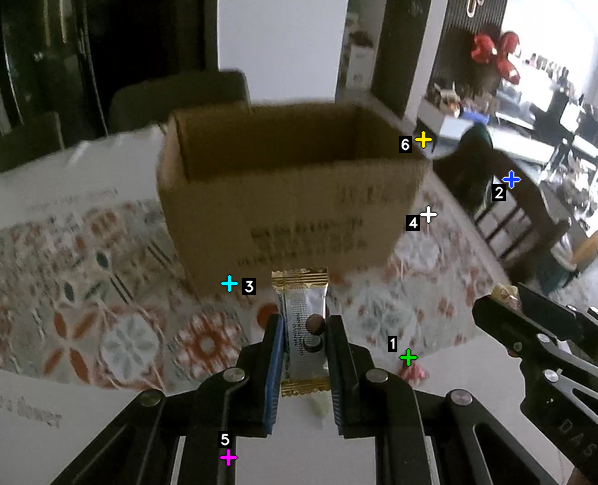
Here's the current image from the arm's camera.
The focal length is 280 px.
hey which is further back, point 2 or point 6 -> Point 6
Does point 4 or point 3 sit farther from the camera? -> Point 4
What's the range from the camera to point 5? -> ~0.046 m
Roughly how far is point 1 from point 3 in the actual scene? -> ~0.193 m
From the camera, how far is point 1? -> ~0.241 m
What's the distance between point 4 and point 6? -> ~2.189 m
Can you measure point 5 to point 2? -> ~0.655 m
